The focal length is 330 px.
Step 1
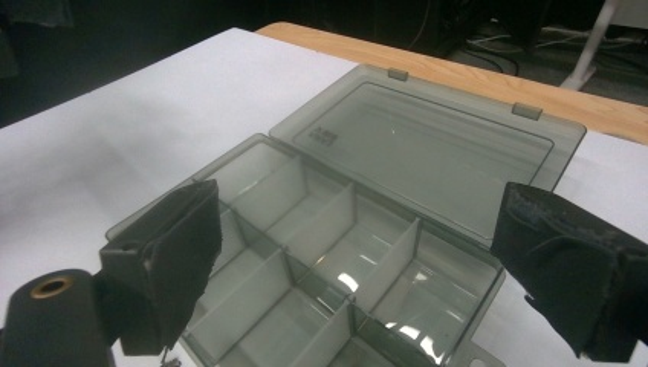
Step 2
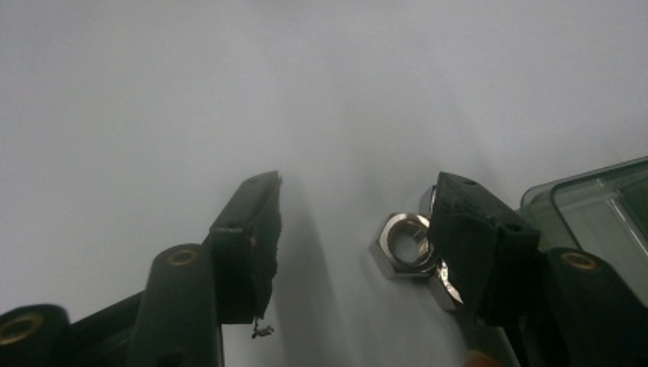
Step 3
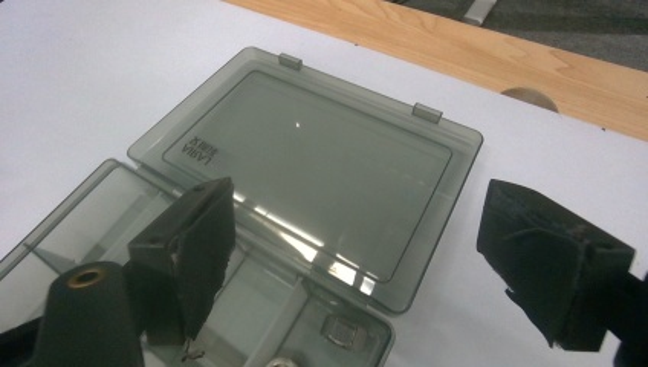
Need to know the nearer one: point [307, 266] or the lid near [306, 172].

Point [307, 266]

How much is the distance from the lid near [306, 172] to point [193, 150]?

7.9 cm

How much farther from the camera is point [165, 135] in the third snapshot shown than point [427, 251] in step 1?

3.1 cm

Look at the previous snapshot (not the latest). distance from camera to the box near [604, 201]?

12.9 cm

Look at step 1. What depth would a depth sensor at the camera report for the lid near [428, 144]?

28.1 cm

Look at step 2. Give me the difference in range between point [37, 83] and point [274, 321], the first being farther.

3.1 cm

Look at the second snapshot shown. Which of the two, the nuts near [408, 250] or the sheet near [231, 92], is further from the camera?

The sheet

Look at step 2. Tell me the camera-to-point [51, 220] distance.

11.9 cm

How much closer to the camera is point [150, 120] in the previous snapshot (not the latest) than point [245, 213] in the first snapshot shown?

8.5 cm

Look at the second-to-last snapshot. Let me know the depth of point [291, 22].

16.1 cm

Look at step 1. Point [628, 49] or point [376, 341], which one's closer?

Point [376, 341]

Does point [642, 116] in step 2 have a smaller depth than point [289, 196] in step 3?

Yep

